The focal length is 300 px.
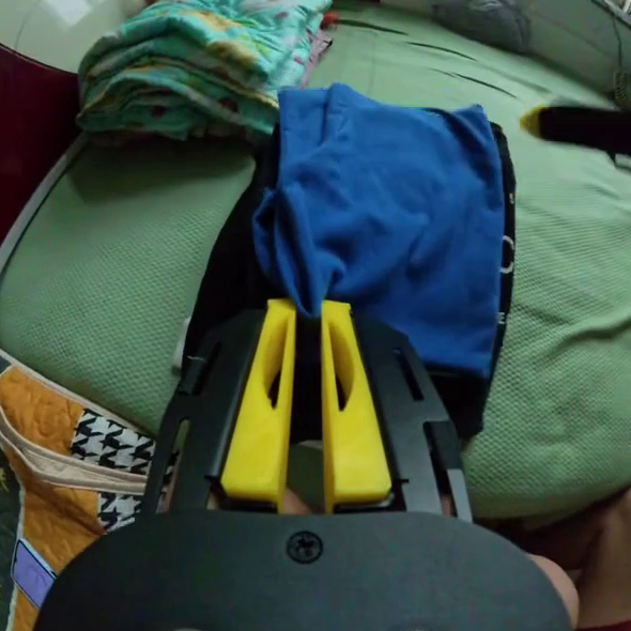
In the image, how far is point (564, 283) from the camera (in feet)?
1.36

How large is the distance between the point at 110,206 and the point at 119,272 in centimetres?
15.4

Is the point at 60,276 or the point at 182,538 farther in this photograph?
the point at 60,276

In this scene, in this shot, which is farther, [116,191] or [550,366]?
[116,191]

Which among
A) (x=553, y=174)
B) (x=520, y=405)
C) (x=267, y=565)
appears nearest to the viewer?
(x=267, y=565)

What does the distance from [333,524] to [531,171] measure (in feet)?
2.39

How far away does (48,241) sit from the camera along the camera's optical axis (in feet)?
1.32

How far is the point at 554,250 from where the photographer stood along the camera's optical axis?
43.5 centimetres

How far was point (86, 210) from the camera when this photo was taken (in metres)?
0.43

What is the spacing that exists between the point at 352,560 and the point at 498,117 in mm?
886

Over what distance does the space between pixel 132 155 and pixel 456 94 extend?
77.7 cm

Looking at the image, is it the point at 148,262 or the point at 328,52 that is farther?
the point at 328,52

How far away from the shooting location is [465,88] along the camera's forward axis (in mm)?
621

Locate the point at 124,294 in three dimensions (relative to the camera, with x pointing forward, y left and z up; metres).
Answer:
(0.362, 0.262, 0.030)

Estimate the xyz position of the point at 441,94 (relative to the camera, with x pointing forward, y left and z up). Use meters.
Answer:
(0.591, -0.316, 0.549)

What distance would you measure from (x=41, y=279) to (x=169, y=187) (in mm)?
273

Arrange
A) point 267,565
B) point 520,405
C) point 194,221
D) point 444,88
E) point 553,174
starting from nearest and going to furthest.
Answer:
point 267,565 → point 520,405 → point 194,221 → point 553,174 → point 444,88

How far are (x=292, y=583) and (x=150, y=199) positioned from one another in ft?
1.75

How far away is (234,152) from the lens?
0.48 m

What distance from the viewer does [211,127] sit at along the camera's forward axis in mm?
457

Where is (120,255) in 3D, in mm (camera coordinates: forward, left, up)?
(388, 293, 92)

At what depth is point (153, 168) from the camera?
1.522ft

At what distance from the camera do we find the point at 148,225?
410mm
